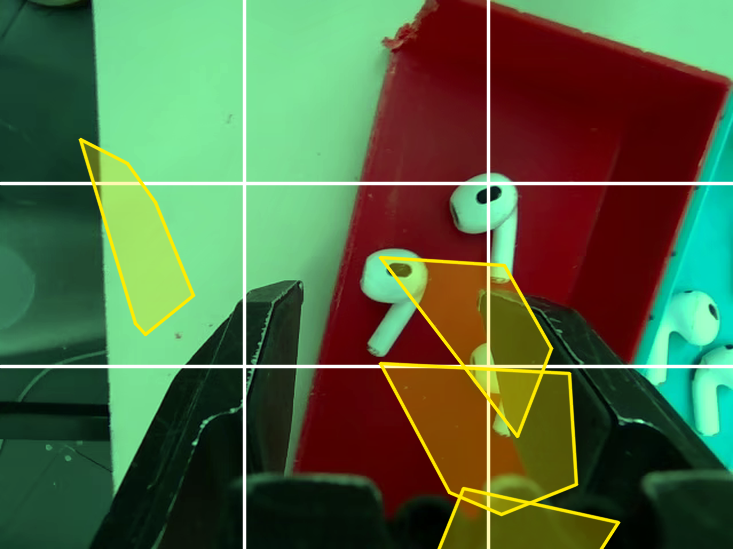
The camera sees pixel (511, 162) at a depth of 13 centimeters.
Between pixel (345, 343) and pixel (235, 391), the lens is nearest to pixel (235, 391).
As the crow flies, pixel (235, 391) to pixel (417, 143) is 9 centimeters.
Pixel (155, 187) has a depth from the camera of 13 centimeters.
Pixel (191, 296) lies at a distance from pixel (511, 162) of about 10 centimeters.
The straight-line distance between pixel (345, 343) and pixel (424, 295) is 3 centimeters.
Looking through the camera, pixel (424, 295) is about 13 centimeters away.
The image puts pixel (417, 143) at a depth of 13 centimeters.
